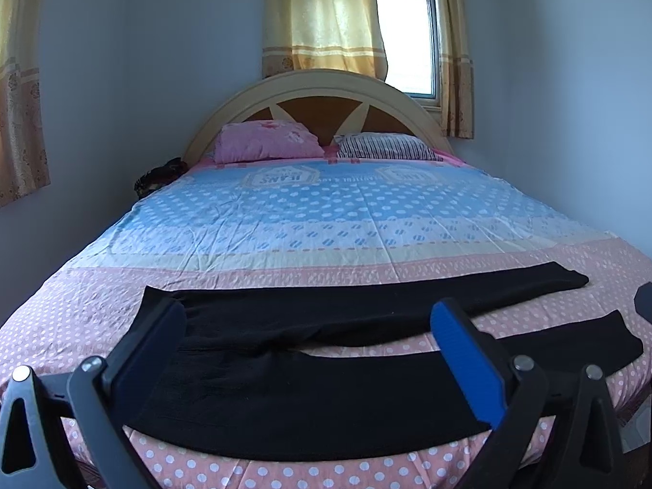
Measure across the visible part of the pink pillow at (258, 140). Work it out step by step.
Physical size ≈ 57.2 cm
Opposite edges: (215, 143), (315, 137)
Size in the image = √((315 − 215)² + (143 − 137)²) = 100 px
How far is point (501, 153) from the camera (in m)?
2.008
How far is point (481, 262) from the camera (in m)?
0.553
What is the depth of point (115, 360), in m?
0.066
